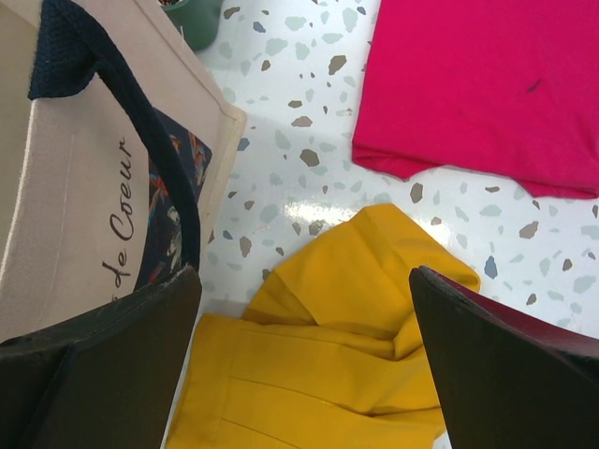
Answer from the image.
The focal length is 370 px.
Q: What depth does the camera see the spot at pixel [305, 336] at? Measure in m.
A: approximately 0.321 meters
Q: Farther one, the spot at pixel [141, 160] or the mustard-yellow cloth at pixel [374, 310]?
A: the mustard-yellow cloth at pixel [374, 310]
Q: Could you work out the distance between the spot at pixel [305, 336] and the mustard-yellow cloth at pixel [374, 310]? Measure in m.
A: approximately 0.066 meters
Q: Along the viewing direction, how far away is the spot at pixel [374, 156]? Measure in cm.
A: approximately 36.3 centimeters
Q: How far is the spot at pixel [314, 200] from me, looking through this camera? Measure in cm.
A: approximately 37.1 centimeters
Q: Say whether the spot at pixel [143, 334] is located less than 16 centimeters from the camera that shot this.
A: yes
